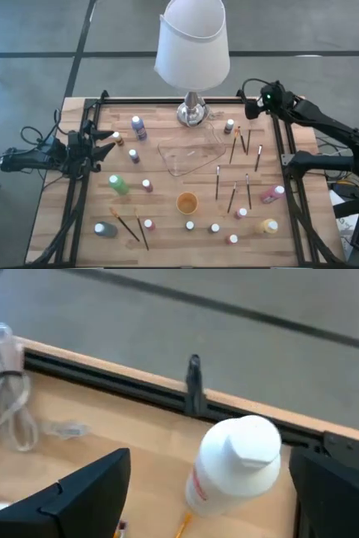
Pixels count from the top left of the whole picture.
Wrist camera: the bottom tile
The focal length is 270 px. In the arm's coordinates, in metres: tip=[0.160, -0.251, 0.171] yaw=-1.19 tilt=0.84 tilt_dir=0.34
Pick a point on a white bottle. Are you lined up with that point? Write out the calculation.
White bottle: at (236, 465)
Spot straight below the gripper: (203, 493)
Offset right in the picture: about 0.013 m
Offset up in the picture: about 0.006 m
Picture right, in the arm's axes = (cos(yaw), sin(yaw)) = (cos(-1.19), sin(-1.19)) = (0.372, -0.928)
Picture up, in the arm's axes = (-sin(yaw), cos(yaw)) = (0.928, 0.372)
Move = offset right * picture right + offset up * picture up = 0.013 * (0.372, -0.928) + 0.006 * (0.928, 0.372) = (0.010, -0.010) m
Target = tip + move = (0.160, -0.251) + (0.010, -0.010) = (0.170, -0.261) m
Distance to move = sqrt(0.010^2 + (-0.010)^2) = 0.014 m
Lined up (within 0.02 m)? 0.014 < 0.02, so yes
